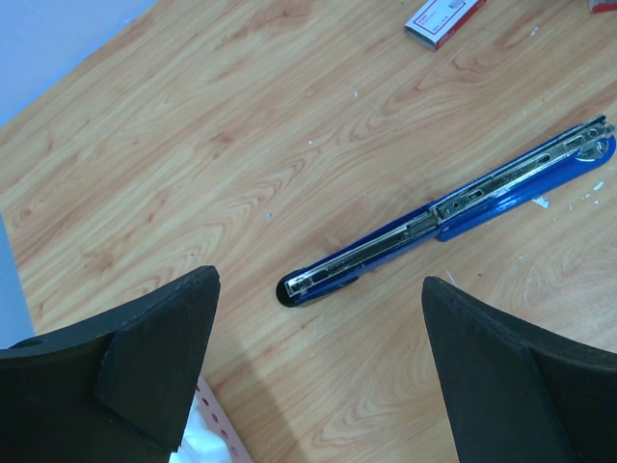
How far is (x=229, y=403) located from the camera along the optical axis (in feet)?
1.072

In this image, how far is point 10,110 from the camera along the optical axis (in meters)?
0.498

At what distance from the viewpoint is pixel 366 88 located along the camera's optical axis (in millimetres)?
366

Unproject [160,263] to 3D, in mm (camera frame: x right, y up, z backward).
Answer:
(-157, -29, -382)

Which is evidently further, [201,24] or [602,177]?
[201,24]

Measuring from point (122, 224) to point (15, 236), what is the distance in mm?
158

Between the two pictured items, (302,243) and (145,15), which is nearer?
(302,243)

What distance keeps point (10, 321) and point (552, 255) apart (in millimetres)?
549

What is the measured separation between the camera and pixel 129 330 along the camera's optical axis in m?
0.084

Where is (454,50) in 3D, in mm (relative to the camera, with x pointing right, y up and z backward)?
(131, 173, -350)

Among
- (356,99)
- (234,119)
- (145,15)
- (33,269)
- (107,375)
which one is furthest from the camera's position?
(145,15)

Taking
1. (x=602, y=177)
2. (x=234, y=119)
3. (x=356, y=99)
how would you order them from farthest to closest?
1. (x=234, y=119)
2. (x=356, y=99)
3. (x=602, y=177)

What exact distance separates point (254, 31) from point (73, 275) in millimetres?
338

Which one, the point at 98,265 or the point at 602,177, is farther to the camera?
the point at 98,265

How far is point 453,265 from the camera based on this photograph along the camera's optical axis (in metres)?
0.304

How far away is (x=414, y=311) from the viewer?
0.304 m

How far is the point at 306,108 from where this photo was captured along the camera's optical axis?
0.379 meters

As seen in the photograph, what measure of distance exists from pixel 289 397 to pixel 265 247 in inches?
5.25

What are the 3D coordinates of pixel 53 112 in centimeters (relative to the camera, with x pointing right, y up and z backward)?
(-33.9, 15.9, -48.3)

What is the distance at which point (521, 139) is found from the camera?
1.027 feet

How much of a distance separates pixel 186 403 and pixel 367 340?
8.30 inches

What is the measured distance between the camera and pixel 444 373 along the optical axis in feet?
0.393

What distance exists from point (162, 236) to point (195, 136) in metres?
0.114
